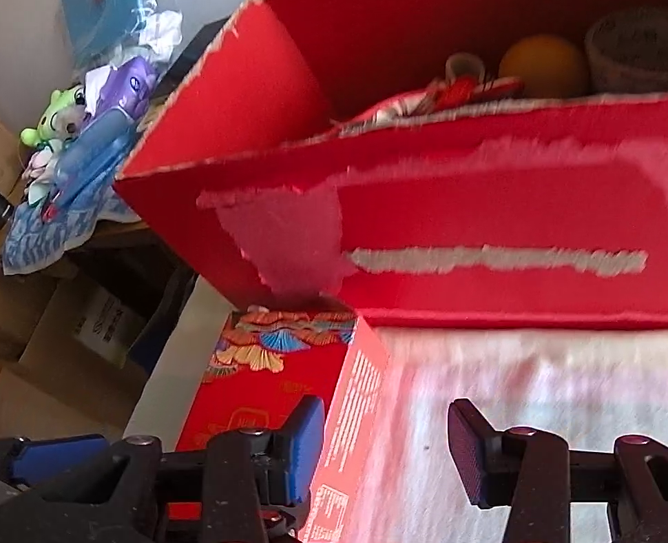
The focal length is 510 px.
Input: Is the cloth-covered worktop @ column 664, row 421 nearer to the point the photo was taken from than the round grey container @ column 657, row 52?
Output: yes
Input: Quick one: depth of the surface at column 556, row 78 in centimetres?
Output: The surface at column 556, row 78 sits 24.7 centimeters from the camera.
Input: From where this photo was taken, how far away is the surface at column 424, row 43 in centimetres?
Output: Relative to the camera, the surface at column 424, row 43 sits at a depth of 30.1 centimeters.
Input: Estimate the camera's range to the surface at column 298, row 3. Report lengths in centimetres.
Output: The surface at column 298, row 3 sits 30.7 centimeters from the camera.
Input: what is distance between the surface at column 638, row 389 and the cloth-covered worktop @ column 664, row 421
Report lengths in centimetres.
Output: Measured point to point, the surface at column 638, row 389 and the cloth-covered worktop @ column 664, row 421 are 1.9 centimeters apart.
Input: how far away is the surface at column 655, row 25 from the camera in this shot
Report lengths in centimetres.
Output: The surface at column 655, row 25 has a depth from the camera of 22.4 centimeters.
